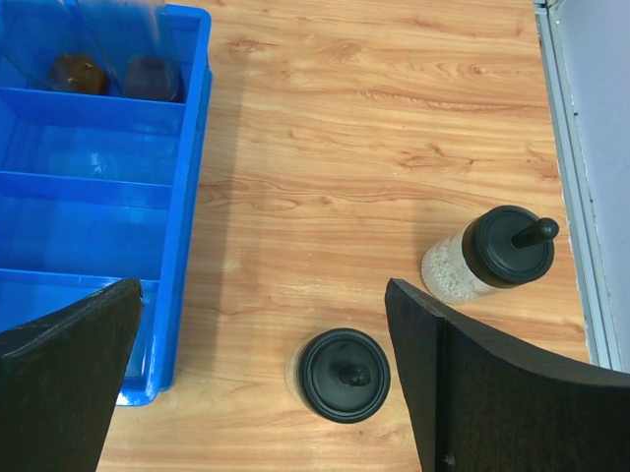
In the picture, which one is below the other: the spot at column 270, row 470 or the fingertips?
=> the spot at column 270, row 470
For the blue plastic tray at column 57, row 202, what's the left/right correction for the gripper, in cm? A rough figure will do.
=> 21 cm left
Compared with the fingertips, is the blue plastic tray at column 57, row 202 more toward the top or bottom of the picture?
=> top
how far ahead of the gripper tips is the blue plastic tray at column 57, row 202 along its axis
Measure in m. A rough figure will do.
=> 0.21 m
